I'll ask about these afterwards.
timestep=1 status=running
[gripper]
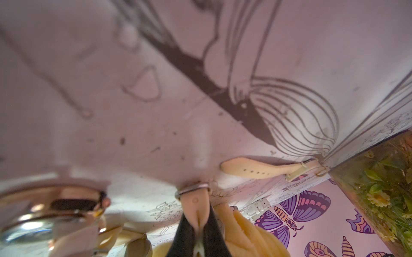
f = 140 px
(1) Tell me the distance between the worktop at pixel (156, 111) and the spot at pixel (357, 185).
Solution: The real-world distance between the worktop at pixel (156, 111) and the spot at pixel (357, 185) is approximately 388 mm.
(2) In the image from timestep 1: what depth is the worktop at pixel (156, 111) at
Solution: The distance between the lens and the worktop at pixel (156, 111) is 36 mm.
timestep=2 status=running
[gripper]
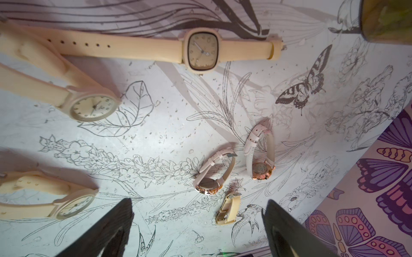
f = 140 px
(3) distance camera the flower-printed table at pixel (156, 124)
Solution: The depth of the flower-printed table at pixel (156, 124) is 148 mm.
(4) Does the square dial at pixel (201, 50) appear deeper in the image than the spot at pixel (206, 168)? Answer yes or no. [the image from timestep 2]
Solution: No
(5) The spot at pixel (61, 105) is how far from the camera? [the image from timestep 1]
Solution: The spot at pixel (61, 105) lies at roughly 28 mm from the camera.
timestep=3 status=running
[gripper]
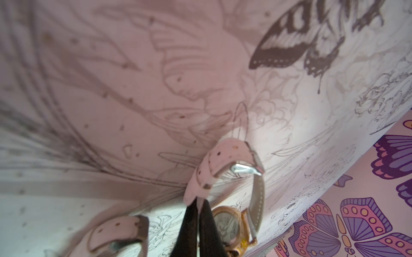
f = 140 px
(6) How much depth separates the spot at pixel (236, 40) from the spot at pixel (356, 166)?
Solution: The camera's distance to the spot at pixel (356, 166) is greater than its distance to the spot at pixel (236, 40) by 284 mm.
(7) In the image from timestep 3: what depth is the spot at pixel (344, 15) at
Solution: From where the picture was taken, the spot at pixel (344, 15) is about 65 mm away.
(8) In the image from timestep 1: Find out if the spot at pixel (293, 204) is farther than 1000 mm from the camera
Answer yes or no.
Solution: No
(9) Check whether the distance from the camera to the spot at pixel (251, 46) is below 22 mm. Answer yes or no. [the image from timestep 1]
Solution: No
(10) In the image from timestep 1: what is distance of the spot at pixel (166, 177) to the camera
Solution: The spot at pixel (166, 177) lies at roughly 66 mm from the camera.
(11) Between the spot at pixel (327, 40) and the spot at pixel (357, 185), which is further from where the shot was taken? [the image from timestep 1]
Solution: Between the spot at pixel (327, 40) and the spot at pixel (357, 185), the one that lies farther from the camera is the spot at pixel (357, 185).
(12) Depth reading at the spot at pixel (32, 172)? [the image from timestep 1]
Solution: Relative to the camera, the spot at pixel (32, 172) sits at a depth of 37 mm.
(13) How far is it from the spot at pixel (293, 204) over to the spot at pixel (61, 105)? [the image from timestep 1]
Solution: distance from the spot at pixel (293, 204) to the spot at pixel (61, 105) is roughly 754 mm
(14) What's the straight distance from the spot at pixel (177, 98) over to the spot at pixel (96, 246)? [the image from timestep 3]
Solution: The distance separating the spot at pixel (177, 98) and the spot at pixel (96, 246) is roughly 69 mm.
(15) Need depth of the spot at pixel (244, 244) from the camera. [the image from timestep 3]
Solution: The distance between the lens and the spot at pixel (244, 244) is 91 mm.
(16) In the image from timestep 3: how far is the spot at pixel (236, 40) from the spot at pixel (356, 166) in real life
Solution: The real-world distance between the spot at pixel (356, 166) and the spot at pixel (236, 40) is approximately 467 mm.
